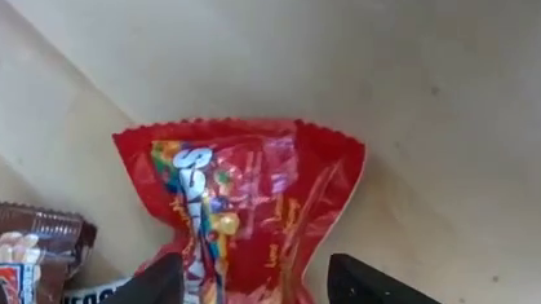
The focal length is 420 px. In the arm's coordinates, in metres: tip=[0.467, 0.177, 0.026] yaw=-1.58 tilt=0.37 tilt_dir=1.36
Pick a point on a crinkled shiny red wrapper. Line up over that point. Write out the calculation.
Crinkled shiny red wrapper: pixel (239, 246)
Where the gripper would land: (271, 271)
Error right in the picture ≈ -0.009 m
Error up in the picture ≈ 0.006 m
Picture right, in the arm's axes = (cos(yaw), sin(yaw)) = (cos(-1.58), sin(-1.58)) = (-0.009, -1.000)
Picture up, in the arm's axes = (-sin(yaw), cos(yaw)) = (1.000, -0.009)
Move = error right × picture right + error up × picture up = -0.009 × (-0.009, -1.000) + 0.006 × (1.000, -0.009) = (0.006, 0.009) m
Goal = tip + move = (0.467, 0.177) + (0.006, 0.009) = (0.473, 0.186) m
Distance to move = √(0.006² + 0.009²) = 0.011 m
Lined up before the move (within 0.02 m)? 0.011 < 0.02, so yes
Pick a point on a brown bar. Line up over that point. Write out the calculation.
Brown bar: pixel (21, 274)
Where the gripper would land: (271, 271)
Error right in the picture ≈ -0.080 m
Error up in the picture ≈ -0.012 m
Picture right, in the arm's axes = (cos(yaw), sin(yaw)) = (cos(-1.58), sin(-1.58)) = (-0.009, -1.000)
Picture up, in the arm's axes = (-sin(yaw), cos(yaw)) = (1.000, -0.009)
Move = error right × picture right + error up × picture up = -0.080 × (-0.009, -1.000) + (-0.012) × (1.000, -0.009) = (-0.011, 0.080) m
Goal = tip + move = (0.467, 0.177) + (-0.011, 0.080) = (0.456, 0.257) m
Distance to move = √((-0.011)² + 0.080²) = 0.081 m
Lined up before the move (within 0.02 m)? 0.081 ≥ 0.02, so no
